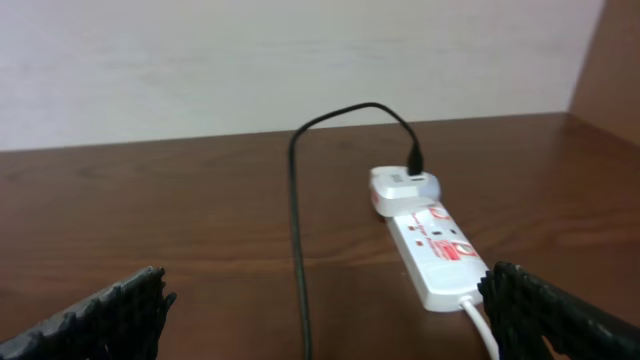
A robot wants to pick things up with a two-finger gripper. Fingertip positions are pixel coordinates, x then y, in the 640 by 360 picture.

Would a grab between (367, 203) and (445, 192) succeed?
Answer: Yes

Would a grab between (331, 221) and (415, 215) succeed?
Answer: No

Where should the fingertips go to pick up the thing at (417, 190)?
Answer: [[368, 210], [449, 204]]

